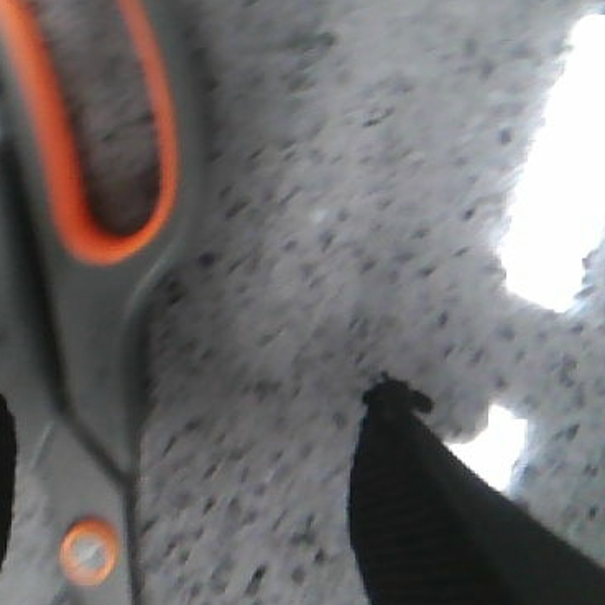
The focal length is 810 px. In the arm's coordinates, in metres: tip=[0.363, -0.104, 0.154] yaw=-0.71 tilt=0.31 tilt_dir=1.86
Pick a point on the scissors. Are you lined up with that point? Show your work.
Scissors: at (56, 286)
Where the gripper would land: (231, 368)
Error right in the picture ≈ -0.032 m
Error up in the picture ≈ 0.014 m
Picture right, in the arm's axes = (cos(yaw), sin(yaw)) = (cos(-0.71), sin(-0.71)) = (0.758, -0.652)
Picture up, in the arm's axes = (-sin(yaw), cos(yaw)) = (0.652, 0.758)
Move = error right × picture right + error up × picture up = -0.032 × (0.758, -0.652) + 0.014 × (0.652, 0.758) = (-0.015, 0.031) m
Target = tip + move = (0.363, -0.104) + (-0.015, 0.031) = (0.348, -0.073) m
Distance to move = √((-0.015)² + 0.031²) = 0.034 m
Lined up (within 0.02 m)? 0.034 ≥ 0.02, so no
